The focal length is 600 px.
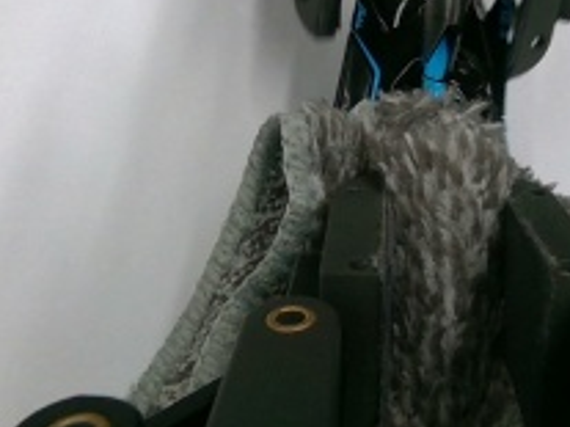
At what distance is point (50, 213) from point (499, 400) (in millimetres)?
145

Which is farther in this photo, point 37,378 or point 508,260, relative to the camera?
point 37,378

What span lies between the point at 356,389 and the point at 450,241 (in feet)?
0.088

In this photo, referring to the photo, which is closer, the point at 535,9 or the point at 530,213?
the point at 530,213

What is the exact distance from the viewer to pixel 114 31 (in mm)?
210

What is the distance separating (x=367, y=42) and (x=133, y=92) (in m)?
0.097

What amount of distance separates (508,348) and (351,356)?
0.085 feet

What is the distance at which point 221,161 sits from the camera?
19.4cm

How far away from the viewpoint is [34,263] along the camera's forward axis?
183 mm

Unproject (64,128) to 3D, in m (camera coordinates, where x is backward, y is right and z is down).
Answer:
(-0.198, -0.067, -0.027)

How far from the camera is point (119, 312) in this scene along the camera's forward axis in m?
0.179

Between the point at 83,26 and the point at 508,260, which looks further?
the point at 83,26

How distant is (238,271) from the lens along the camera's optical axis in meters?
0.100

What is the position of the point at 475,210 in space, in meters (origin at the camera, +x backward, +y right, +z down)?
(-0.088, 0.029, 0.000)

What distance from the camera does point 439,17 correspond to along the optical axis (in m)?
0.123

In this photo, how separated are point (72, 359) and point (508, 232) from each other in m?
0.131

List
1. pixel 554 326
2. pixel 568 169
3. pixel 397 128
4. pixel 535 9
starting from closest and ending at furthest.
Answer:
pixel 554 326 → pixel 397 128 → pixel 535 9 → pixel 568 169

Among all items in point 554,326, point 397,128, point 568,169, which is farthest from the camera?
point 568,169

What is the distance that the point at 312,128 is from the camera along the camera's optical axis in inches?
3.63

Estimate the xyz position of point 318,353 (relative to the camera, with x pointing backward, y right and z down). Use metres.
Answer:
(-0.063, 0.004, 0.014)

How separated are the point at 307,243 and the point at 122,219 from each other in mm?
108

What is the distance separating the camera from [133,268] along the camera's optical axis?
183 mm

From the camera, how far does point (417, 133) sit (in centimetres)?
9.1
